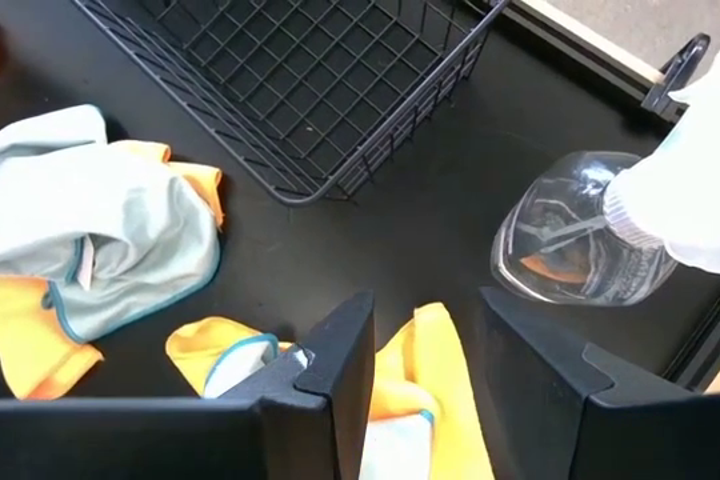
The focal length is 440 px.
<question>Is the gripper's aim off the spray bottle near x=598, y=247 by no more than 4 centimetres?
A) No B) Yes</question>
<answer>A</answer>
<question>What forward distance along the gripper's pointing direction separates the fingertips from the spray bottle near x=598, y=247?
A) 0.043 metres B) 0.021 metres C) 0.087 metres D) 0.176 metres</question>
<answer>C</answer>
